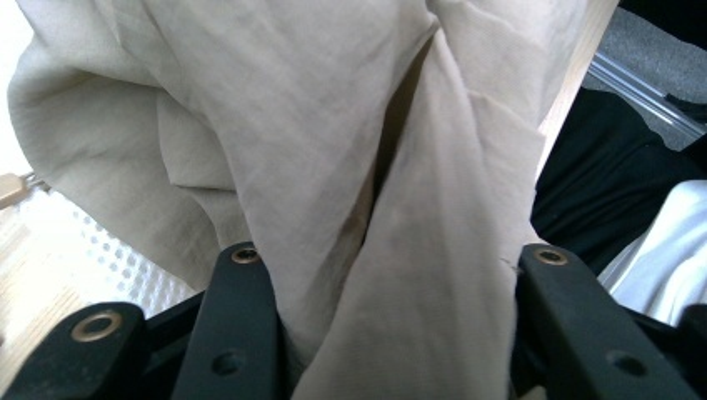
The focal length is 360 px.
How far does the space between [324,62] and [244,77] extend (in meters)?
0.015

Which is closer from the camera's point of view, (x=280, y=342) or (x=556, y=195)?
(x=280, y=342)

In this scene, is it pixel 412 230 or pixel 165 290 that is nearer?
pixel 412 230

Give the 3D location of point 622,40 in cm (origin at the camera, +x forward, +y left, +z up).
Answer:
(117.1, -87.8, 52.1)

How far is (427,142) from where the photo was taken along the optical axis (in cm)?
6.9

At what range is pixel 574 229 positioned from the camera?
28.3 centimetres

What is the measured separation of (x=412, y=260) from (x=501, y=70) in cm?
4.7

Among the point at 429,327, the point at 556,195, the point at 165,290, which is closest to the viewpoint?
the point at 429,327

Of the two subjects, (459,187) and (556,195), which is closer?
(459,187)

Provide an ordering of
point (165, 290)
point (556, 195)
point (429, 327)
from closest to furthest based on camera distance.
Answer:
point (429, 327)
point (165, 290)
point (556, 195)

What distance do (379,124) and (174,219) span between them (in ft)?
0.327

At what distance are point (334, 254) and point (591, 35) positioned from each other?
10.86 inches

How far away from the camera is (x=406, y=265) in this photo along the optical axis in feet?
0.205

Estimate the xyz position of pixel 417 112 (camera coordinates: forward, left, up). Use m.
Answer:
(0.073, -0.013, 0.018)

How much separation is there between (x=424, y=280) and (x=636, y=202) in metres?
0.313

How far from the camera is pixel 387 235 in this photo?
0.215 ft

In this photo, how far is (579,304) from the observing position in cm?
6.3

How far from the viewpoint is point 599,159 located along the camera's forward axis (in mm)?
300

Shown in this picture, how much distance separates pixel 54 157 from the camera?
132 millimetres

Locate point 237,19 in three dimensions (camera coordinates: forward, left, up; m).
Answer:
(0.065, 0.021, 0.033)

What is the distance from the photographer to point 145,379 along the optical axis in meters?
0.062

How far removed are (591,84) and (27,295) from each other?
4.398ft

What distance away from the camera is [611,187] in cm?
29.4
